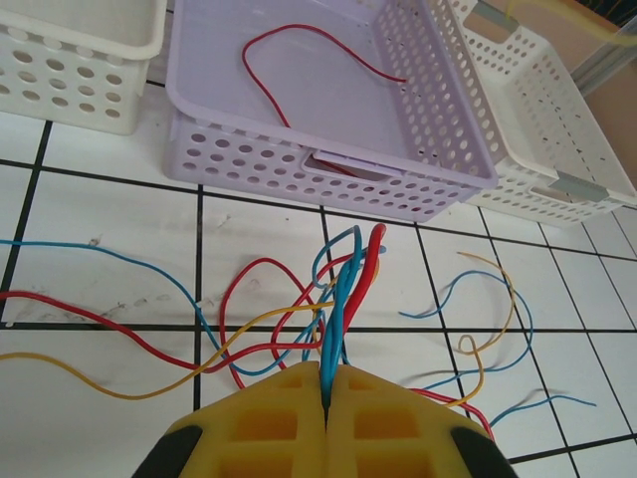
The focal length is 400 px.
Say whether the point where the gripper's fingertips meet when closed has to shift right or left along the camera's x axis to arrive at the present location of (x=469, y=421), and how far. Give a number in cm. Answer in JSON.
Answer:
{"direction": "right", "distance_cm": 2.4}

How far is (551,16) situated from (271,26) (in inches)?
20.91

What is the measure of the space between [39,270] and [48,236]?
0.022m

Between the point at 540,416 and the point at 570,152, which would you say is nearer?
the point at 540,416

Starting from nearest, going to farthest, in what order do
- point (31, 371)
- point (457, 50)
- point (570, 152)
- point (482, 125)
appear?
point (31, 371)
point (482, 125)
point (457, 50)
point (570, 152)

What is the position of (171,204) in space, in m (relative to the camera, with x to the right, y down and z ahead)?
(-0.100, -0.025, 0.270)

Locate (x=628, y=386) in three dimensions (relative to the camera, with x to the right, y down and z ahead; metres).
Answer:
(0.318, 0.148, 0.398)

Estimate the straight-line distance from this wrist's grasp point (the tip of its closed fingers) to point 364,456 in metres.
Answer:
0.036

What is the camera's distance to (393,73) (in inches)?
17.85

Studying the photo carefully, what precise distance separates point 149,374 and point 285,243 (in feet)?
0.420

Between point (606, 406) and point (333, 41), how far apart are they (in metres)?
0.471

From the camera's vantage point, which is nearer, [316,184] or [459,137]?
[316,184]

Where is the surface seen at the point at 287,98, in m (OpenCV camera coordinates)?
(-0.028, -0.135, 0.372)

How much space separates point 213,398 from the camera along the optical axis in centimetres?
22.4

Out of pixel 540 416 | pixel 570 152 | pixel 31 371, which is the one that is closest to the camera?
pixel 31 371

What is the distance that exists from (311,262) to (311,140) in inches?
3.81

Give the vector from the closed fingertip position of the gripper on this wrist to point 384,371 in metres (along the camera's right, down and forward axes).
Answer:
(0.047, 0.059, 0.188)

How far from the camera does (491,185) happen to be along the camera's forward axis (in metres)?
0.306

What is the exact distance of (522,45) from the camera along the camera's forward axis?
56.2cm

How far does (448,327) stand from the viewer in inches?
12.95

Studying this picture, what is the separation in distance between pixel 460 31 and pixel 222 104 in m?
0.282

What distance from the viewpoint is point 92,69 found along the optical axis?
223mm

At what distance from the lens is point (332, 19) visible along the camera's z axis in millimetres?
479

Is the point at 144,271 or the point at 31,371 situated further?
the point at 144,271

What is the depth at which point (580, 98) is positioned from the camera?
19.85 inches

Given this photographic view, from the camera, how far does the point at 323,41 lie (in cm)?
44.7

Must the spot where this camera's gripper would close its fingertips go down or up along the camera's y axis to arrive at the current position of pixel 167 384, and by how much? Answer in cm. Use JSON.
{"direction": "down", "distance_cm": 4.5}
